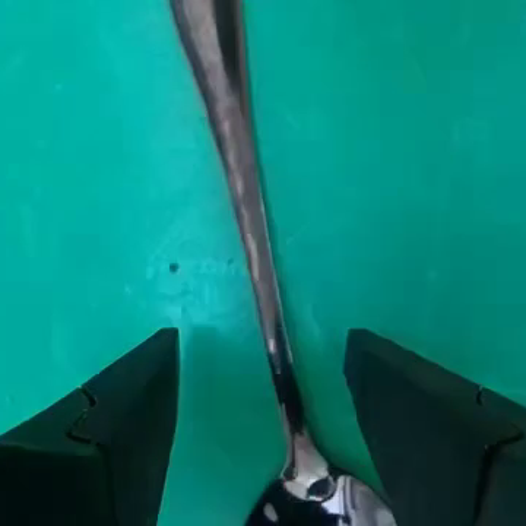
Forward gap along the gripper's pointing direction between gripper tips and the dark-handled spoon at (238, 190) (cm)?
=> 1.3 cm
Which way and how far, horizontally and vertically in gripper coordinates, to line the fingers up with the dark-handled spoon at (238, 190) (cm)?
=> left: 0.6 cm, then up: 3.5 cm
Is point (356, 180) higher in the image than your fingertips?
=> yes
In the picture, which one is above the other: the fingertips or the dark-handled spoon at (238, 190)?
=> the dark-handled spoon at (238, 190)
